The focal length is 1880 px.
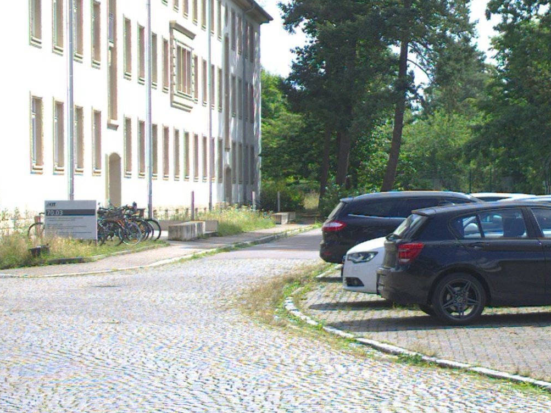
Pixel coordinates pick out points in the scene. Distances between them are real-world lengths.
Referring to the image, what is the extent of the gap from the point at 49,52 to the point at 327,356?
116 feet

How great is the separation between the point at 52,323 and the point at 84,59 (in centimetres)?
3560

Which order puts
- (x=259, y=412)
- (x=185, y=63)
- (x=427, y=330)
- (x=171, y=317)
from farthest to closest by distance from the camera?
1. (x=185, y=63)
2. (x=171, y=317)
3. (x=427, y=330)
4. (x=259, y=412)

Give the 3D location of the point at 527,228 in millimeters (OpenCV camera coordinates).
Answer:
(3089, 267, 22944)

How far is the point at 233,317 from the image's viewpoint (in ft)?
76.7

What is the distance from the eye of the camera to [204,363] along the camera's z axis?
16.9 metres

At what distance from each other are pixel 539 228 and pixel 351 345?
12.9 ft

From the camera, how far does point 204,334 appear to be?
66.9 ft

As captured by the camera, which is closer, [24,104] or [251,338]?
[251,338]

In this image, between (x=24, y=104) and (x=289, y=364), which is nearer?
(x=289, y=364)

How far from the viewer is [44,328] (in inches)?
838

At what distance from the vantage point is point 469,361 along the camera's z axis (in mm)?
18260

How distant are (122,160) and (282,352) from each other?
4510cm

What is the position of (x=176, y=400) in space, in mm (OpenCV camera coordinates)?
(-736, 1438, 14057)

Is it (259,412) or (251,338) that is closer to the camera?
(259,412)

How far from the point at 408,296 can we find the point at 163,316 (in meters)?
3.06

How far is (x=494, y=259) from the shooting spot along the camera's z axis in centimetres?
2230

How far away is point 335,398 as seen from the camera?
14.0 meters

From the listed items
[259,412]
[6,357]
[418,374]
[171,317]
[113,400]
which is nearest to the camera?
[259,412]

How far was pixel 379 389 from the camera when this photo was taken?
48.1ft

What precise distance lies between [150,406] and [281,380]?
1.82 m

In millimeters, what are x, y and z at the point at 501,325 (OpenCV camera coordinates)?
(2657, 1398, 22084)

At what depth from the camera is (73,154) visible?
184 feet
